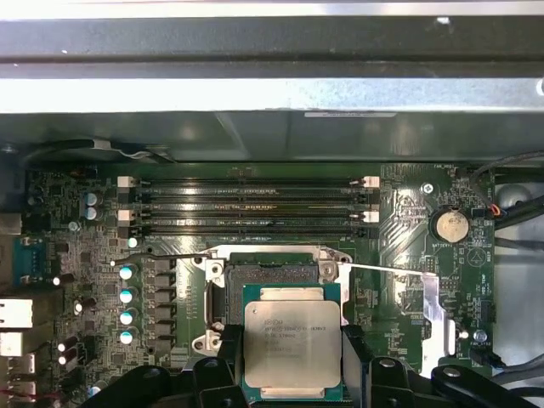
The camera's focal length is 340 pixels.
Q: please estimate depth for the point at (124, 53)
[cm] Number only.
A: 6.7
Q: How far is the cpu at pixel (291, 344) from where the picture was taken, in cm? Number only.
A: 15.0
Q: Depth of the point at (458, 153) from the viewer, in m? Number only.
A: 0.189
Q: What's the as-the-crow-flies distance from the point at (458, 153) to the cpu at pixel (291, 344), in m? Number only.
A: 0.139
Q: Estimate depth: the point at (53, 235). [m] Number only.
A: 0.220
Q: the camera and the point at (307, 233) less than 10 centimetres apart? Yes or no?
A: no
